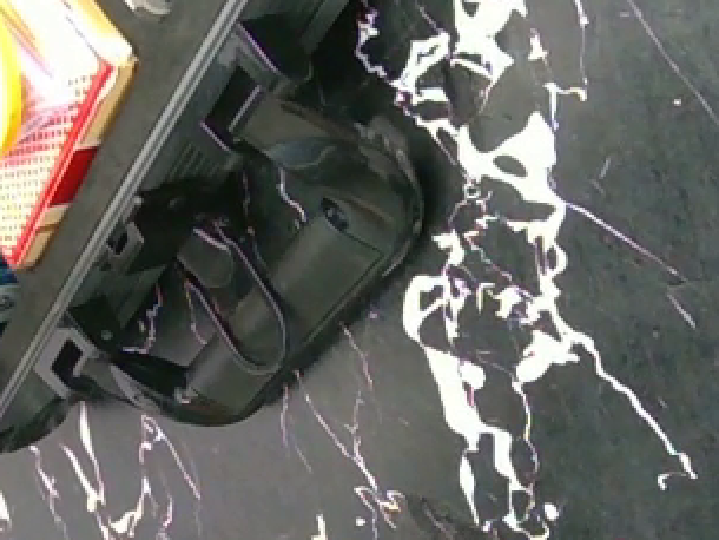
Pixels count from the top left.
the spot at pixel (385, 366) observed depth ... 31.0 cm
estimated depth of the spot at pixel (472, 385) ... 29.2 cm
distance to the spot at pixel (430, 262) minus distance to the spot at pixel (710, 24) ... 5.8 cm
the spot at pixel (675, 239) depth from viewpoint ... 24.7 cm
the spot at pixel (36, 538) vs the spot at pixel (696, 461) nearer ... The spot at pixel (696, 461)
distance from the spot at pixel (472, 385) to the spot at pixel (430, 262) ... 3.6 cm
the spot at pixel (710, 24) ↔ the spot at pixel (385, 366) distance ... 12.9 cm
